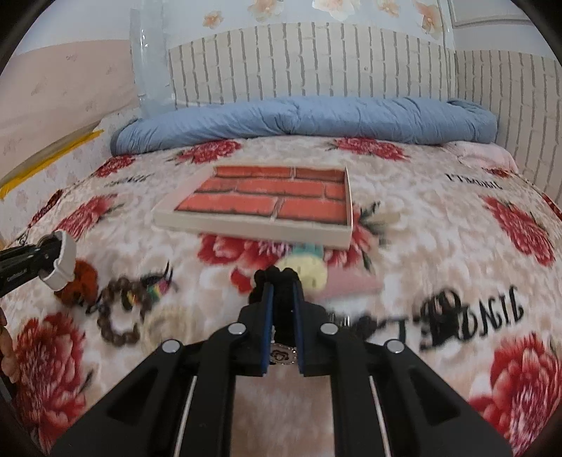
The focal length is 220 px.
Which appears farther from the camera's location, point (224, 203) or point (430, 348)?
point (224, 203)

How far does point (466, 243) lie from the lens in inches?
10.37

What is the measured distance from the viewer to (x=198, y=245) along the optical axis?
31.1 cm

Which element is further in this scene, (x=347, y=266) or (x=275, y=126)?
(x=275, y=126)

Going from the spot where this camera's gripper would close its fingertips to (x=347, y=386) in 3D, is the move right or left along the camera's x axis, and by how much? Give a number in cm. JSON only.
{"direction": "right", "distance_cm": 1.7}

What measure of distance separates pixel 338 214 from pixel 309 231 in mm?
98

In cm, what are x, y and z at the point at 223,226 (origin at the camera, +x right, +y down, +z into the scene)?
(-8.5, -0.6, 31.1)

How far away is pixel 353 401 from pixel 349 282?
193mm

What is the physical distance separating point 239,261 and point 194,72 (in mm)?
1328

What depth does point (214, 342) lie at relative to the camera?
65mm

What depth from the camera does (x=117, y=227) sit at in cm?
36.3

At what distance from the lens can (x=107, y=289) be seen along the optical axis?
0.683 ft

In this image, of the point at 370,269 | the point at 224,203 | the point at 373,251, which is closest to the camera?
the point at 370,269

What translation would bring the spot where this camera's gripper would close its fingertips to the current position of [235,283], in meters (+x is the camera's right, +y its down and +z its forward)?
(-0.057, 0.027, 0.123)

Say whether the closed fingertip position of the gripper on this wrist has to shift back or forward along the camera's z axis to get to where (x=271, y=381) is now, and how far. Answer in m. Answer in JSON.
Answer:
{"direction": "forward", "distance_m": 0.026}

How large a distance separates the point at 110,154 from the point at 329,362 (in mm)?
1357

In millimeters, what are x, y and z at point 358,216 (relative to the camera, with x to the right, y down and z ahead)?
(131, -25, 355)

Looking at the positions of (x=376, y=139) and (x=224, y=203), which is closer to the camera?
(x=224, y=203)

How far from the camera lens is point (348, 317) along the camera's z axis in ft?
0.67

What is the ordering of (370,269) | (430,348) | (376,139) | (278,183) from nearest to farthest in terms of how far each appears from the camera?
(430,348) → (370,269) → (278,183) → (376,139)

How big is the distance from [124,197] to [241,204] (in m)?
0.38

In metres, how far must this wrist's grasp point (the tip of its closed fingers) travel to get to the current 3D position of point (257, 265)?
0.15

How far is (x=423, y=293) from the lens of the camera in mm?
216

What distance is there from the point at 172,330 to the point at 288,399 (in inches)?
5.27

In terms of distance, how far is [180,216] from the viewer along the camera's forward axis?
32.0 cm

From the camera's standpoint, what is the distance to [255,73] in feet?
3.28

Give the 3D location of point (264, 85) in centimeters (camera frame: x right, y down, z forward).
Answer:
(-9.8, -83.7, 104.5)
